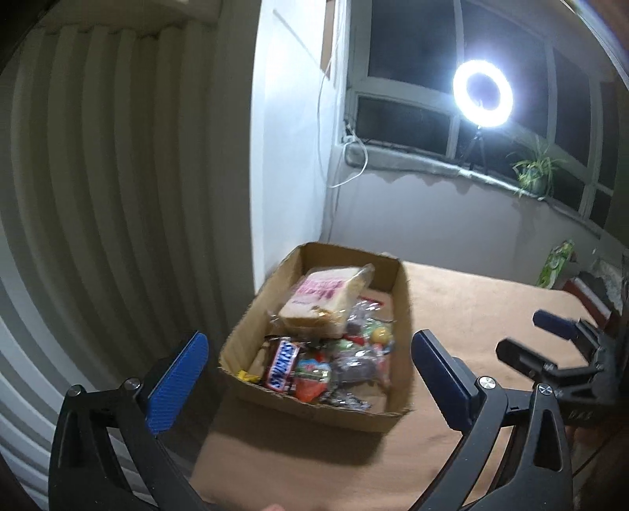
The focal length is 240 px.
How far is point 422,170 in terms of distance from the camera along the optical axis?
73.0 centimetres

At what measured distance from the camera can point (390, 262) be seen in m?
0.353

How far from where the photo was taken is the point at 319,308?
0.245m

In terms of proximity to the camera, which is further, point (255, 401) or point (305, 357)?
point (305, 357)

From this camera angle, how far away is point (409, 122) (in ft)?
4.175

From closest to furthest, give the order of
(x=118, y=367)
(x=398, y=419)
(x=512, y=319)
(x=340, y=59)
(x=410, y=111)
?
(x=398, y=419) → (x=118, y=367) → (x=512, y=319) → (x=340, y=59) → (x=410, y=111)

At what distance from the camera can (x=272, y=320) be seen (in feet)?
0.892

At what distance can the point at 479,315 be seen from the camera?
0.332 m

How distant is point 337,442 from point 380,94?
5.382 ft

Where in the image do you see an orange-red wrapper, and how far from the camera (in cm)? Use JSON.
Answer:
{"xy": [310, 377], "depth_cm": 20.0}

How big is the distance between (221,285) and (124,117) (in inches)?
8.55

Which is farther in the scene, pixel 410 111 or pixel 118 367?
pixel 410 111

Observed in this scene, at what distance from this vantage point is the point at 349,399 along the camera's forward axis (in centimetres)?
20.0

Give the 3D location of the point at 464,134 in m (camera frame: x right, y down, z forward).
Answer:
(1.030, -0.835, 1.195)

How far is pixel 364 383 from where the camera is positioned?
22.6 centimetres

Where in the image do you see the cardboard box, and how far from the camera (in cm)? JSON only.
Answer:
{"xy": [398, 309], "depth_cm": 30.0}

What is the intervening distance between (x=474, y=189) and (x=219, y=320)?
35.44 inches

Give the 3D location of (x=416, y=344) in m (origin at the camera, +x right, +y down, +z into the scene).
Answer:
(0.049, 0.038, 0.097)

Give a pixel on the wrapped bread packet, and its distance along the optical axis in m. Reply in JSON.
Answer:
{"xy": [324, 302], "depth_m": 0.255}

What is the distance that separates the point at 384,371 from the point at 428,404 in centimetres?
6.6
